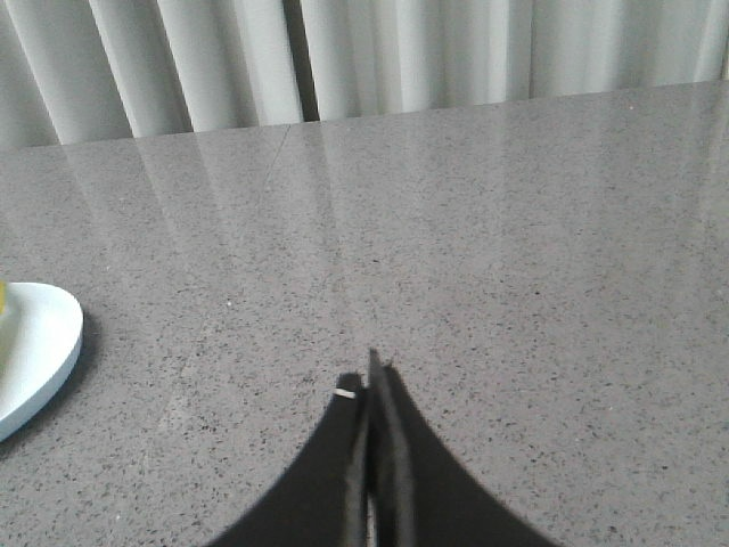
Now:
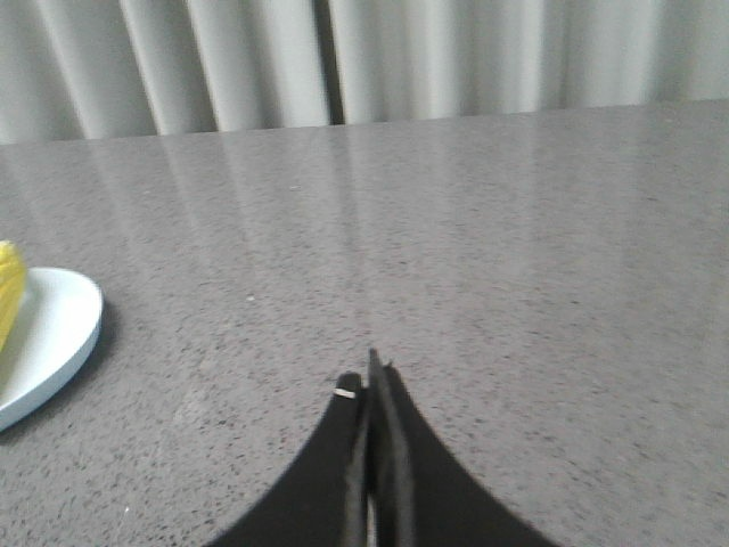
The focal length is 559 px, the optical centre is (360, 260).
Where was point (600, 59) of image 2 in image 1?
[564, 48]
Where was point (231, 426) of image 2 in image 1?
[214, 431]
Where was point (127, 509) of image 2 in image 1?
[118, 517]
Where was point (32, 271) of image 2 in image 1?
[11, 286]
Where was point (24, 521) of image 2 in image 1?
[20, 534]
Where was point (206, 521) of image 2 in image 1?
[194, 523]
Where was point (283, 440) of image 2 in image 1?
[263, 441]
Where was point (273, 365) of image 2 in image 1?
[253, 368]
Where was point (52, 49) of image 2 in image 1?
[20, 56]
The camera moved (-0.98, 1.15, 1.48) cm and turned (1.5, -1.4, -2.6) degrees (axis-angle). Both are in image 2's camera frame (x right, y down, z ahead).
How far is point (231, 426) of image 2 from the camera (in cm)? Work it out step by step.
In image 1: (214, 431)
Lens distortion: small
Without the rotation = (214, 431) rotated by (-1.5, 1.4, 2.6) degrees = (219, 439)
Parallax in y = 439 - 426 = 13 px
Pixels from centre = 439 - 260 = 179 px
Depth = (focal length * move down - pixels from centre * move ahead) / parallax = (559 * 1.15 - 179 * 1.48) / 13 = (642.85 - 264.92) / 13 = 377.93 / 13 = 29.1 cm
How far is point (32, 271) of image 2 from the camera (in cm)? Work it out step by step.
In image 1: (11, 286)
Lens distortion: small
Without the rotation = (11, 286) rotated by (-1.5, 1.4, 2.6) degrees = (28, 285)
Parallax in y = 285 - 271 = 14 px
Pixels from centre = 285 - 260 = 25 px
Depth = (focal length * move down - pixels from centre * move ahead) / parallax = (559 * 1.15 - 25 * 1.48) / 14 = (642.85 - 37) / 14 = 605.85 / 14 = 43.3 cm
